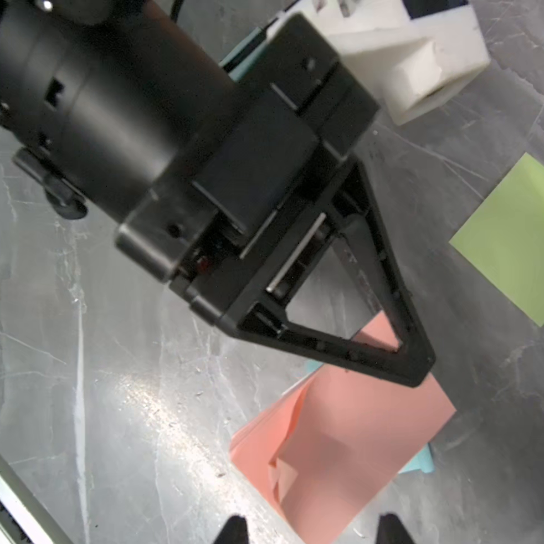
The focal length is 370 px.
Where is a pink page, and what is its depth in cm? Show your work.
Location: (327, 446)
Endpoints: (269, 503), (399, 385)
Size in pixels = sqrt((399 - 269)^2 + (503 - 385)^2) = 176 px
Physical size ≈ 6.3 cm
Distance from the camera = focal length * physical size / size in pixels = 370 * 6.3 / 176 = 13.2 cm
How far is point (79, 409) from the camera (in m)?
0.24
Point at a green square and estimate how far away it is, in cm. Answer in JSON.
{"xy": [526, 239], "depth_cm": 23.2}
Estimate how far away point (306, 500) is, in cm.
13.6
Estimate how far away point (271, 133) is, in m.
0.08
